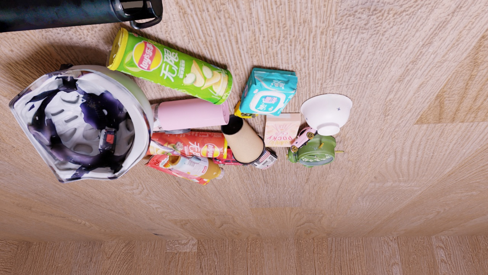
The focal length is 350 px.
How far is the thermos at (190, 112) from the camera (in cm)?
77.6
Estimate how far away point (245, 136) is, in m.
0.848
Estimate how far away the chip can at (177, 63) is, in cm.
62.8
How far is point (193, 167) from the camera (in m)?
1.000
